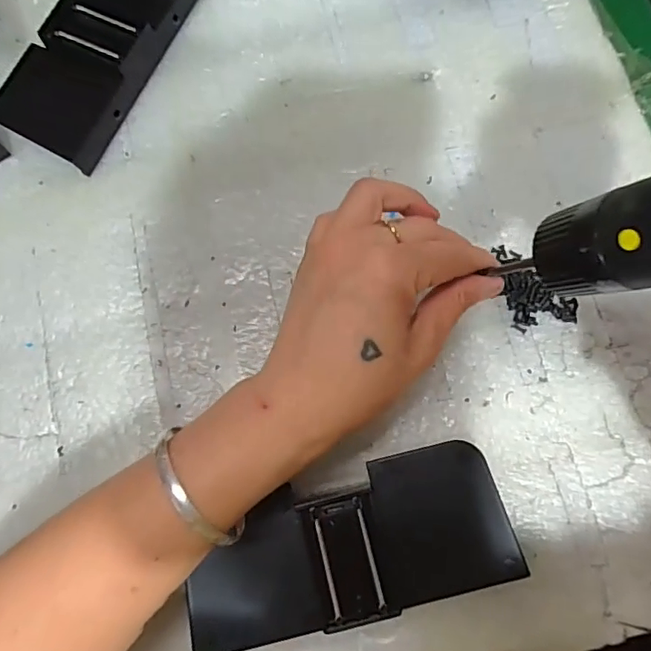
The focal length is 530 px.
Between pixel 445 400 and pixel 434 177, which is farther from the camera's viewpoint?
pixel 434 177

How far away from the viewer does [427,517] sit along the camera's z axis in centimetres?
26.4

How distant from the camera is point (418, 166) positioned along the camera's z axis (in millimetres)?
332

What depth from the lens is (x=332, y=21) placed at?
363 millimetres

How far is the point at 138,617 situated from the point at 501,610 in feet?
0.58

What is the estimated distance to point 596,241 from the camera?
0.17 metres

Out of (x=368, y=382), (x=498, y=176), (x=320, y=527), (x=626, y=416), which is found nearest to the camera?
(x=368, y=382)

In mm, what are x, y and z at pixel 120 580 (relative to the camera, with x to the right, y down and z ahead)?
(-79, 98, 204)

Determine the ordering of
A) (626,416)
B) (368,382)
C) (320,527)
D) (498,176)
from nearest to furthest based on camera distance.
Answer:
1. (368,382)
2. (320,527)
3. (626,416)
4. (498,176)

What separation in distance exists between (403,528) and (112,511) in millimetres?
136

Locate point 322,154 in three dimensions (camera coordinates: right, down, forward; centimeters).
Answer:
(-0.2, -11.0, 34.1)

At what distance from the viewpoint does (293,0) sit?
14.55 inches

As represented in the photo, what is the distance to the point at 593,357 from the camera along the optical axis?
11.80 inches

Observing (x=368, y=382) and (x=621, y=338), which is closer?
(x=368, y=382)

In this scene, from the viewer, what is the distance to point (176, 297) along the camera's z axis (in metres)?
0.32

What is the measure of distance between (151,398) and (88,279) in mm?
85

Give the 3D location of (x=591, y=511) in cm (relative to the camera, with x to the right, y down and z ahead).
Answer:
(14.0, 9.8, 27.9)

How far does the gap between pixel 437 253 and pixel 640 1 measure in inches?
11.45

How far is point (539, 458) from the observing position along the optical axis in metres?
0.29

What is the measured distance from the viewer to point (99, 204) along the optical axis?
34.0cm

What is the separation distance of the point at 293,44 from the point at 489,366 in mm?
251

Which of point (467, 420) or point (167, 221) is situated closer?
point (467, 420)

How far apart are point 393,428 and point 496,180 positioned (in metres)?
0.17
